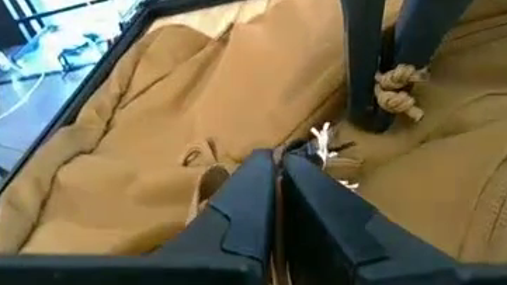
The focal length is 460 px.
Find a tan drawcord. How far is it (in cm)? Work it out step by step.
Pixel: (396, 101)
Edge pixels: (397, 113), (403, 64)
Apparent span = sqrt((403 - 397)^2 + (113 - 64)^2) = 49 px
Real span: about 1.9 cm
Depth = focal length * real span / apparent span = 460 * 1.9 / 49 = 17.8 cm
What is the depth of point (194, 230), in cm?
6.6
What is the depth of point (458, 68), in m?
0.198
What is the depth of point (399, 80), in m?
0.176
